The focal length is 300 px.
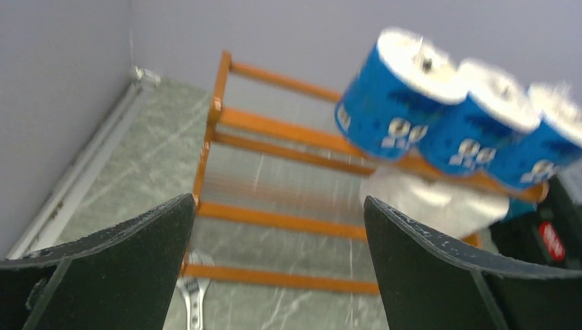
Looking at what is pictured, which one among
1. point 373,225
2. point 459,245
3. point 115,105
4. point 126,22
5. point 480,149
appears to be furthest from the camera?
point 115,105

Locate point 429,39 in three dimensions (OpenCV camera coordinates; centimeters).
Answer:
(27.4, -25.0, 57.9)

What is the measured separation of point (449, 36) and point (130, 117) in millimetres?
666

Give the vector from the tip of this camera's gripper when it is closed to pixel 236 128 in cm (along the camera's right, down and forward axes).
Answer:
(-5.1, -5.8, 16.5)

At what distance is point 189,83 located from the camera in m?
0.723

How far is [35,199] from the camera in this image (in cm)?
46.4

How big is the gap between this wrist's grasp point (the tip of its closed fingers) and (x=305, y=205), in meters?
0.497

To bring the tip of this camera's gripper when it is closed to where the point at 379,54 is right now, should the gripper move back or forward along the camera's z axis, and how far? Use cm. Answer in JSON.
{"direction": "forward", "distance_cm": 13.7}

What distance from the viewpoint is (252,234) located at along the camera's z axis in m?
0.561

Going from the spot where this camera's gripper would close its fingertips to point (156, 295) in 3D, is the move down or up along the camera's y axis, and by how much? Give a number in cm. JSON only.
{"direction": "down", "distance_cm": 3.0}

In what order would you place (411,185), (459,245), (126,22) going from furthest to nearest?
(126,22)
(411,185)
(459,245)

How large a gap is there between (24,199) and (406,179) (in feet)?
1.840

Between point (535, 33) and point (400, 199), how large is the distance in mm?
437

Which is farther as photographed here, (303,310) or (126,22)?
(126,22)

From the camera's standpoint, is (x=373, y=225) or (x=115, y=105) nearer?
(x=373, y=225)

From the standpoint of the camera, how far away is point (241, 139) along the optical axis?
46.5 centimetres

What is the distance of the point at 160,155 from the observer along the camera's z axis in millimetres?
587

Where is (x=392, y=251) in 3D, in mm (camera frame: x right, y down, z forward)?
(37, 31, 108)

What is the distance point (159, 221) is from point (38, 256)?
0.040 metres

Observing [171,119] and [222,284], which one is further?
[171,119]

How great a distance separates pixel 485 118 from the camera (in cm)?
31.3

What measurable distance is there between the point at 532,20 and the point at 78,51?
2.558 ft

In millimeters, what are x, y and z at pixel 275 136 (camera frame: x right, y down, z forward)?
(-16, -33, 328)

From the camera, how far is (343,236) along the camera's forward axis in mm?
441

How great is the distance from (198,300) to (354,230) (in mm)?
265

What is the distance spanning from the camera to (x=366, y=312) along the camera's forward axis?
1.816ft

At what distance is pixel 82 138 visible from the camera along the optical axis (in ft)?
1.811
